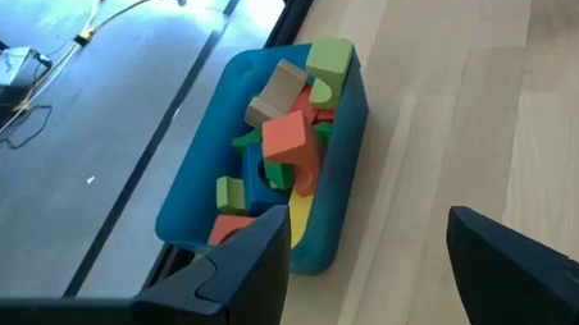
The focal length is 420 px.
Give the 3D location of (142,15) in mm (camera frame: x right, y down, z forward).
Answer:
(-948, -955, 2752)

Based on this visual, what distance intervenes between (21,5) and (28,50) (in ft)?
4.39

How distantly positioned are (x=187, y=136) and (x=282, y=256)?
1887 millimetres

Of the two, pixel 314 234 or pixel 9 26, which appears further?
pixel 9 26

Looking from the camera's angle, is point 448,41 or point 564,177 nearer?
point 564,177

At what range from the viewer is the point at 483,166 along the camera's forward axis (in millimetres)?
298

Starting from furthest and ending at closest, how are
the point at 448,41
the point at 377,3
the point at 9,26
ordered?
the point at 9,26 > the point at 377,3 > the point at 448,41

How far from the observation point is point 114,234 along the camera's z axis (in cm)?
177.6

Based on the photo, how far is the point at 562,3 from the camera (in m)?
0.34

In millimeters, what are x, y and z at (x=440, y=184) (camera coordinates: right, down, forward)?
(114, 17, 306)

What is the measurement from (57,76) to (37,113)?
0.31 meters

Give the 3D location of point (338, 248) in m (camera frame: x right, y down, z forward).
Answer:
(0.038, 0.066, 0.316)

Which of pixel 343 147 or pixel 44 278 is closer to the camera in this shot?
pixel 343 147

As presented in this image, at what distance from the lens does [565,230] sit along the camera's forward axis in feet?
0.82

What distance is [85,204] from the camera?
197.1 centimetres

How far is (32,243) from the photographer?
198.4cm

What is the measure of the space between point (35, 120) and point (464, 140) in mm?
2845

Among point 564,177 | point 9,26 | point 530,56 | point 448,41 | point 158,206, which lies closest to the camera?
point 564,177

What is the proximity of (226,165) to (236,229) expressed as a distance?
0.07m

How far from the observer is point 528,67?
1.065 ft

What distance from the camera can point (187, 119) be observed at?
6.501 feet

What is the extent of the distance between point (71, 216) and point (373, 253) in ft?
6.48

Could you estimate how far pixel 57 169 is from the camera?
2229 millimetres
